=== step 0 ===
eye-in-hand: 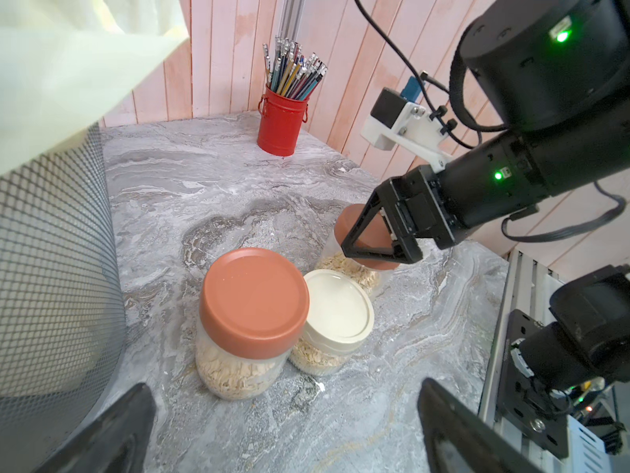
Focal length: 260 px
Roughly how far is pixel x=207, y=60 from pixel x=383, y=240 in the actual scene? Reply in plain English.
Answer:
Pixel x=207, y=60 and pixel x=383, y=240 are 58.1 cm apart.
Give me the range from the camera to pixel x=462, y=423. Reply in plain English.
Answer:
Pixel x=462, y=423 is at a depth of 7.5 cm.
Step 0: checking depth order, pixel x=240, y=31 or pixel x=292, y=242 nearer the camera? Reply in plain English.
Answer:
Of pixel x=240, y=31 and pixel x=292, y=242, the lower depth value goes to pixel x=292, y=242.
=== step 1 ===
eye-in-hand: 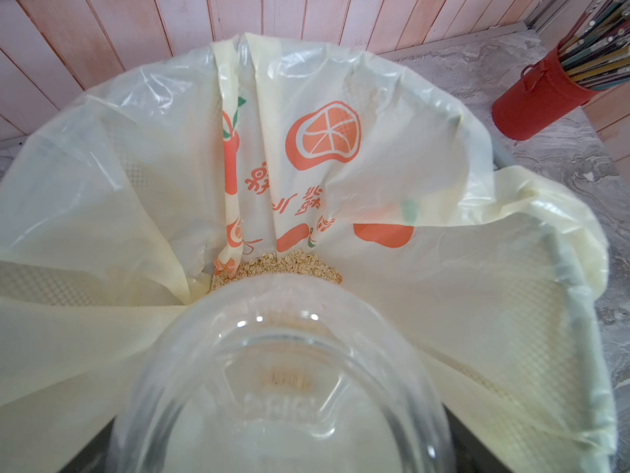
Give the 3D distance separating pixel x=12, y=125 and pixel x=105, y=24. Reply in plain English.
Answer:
The real-world distance between pixel x=12, y=125 and pixel x=105, y=24 is approximately 20.2 cm.
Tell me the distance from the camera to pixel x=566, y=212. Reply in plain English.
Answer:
The camera depth at pixel x=566, y=212 is 13.0 cm.
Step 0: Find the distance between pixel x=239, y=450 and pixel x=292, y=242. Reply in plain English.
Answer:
The straight-line distance between pixel x=239, y=450 and pixel x=292, y=242 is 25.3 cm.
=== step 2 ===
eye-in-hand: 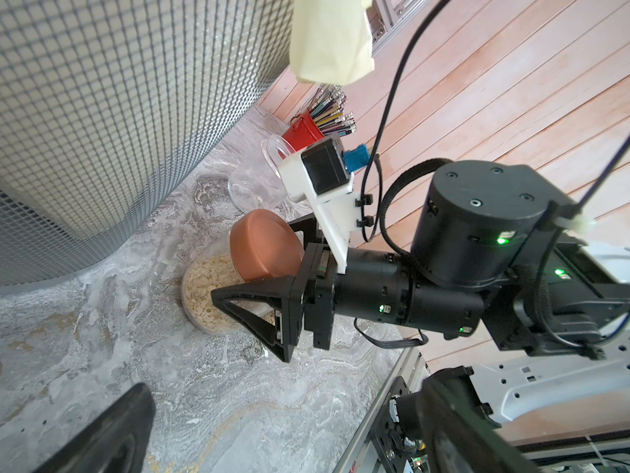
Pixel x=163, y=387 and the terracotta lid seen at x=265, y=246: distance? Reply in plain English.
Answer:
The distance from pixel x=163, y=387 to the terracotta lid seen at x=265, y=246 is 13.7 cm.
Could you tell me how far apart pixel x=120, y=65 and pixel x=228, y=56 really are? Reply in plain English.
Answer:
Measured in 3D, the distance from pixel x=120, y=65 to pixel x=228, y=56 is 3.6 cm.
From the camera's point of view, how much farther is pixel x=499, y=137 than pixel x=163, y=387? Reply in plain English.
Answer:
Behind pixel x=163, y=387, at a greater camera distance, sits pixel x=499, y=137, by 47.4 cm.
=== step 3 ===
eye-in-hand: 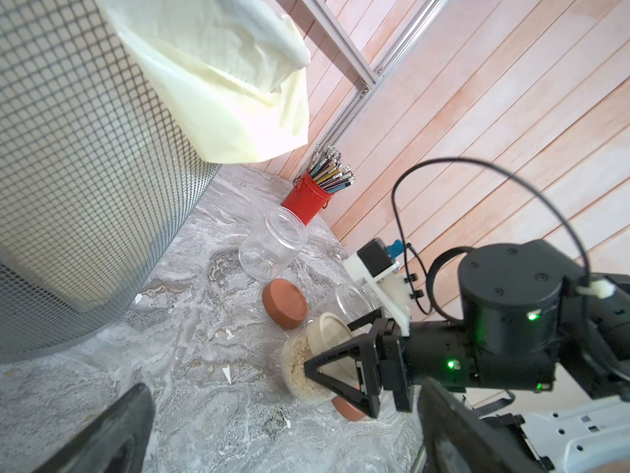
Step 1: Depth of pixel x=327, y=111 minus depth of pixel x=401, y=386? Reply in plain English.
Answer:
Measured from the camera, pixel x=327, y=111 sits behind pixel x=401, y=386 by 8.3 cm.
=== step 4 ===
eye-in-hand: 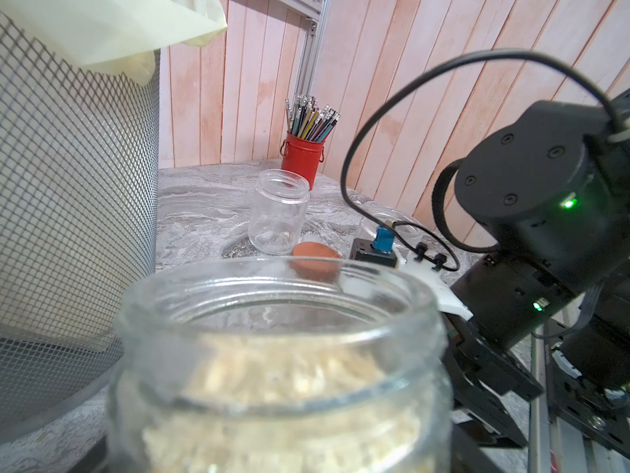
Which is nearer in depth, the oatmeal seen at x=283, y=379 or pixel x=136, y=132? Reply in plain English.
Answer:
When the oatmeal seen at x=283, y=379 and pixel x=136, y=132 are compared by distance to the camera, the closer is the oatmeal seen at x=283, y=379.
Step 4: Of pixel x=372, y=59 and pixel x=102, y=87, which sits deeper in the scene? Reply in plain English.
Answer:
From the camera's viewpoint, the farther of pixel x=372, y=59 and pixel x=102, y=87 is pixel x=372, y=59.
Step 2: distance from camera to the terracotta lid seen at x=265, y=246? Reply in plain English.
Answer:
Looking through the camera, the terracotta lid seen at x=265, y=246 is about 22.3 cm away.
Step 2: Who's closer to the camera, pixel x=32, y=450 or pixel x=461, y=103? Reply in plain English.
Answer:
Of pixel x=32, y=450 and pixel x=461, y=103, the lower depth value goes to pixel x=32, y=450.
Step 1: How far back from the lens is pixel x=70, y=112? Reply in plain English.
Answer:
Looking through the camera, pixel x=70, y=112 is about 9.8 cm away.
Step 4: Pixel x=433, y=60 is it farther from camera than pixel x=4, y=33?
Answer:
Yes
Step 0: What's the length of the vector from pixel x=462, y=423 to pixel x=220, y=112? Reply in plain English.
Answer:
The segment joining pixel x=462, y=423 and pixel x=220, y=112 has a length of 75.8 cm.
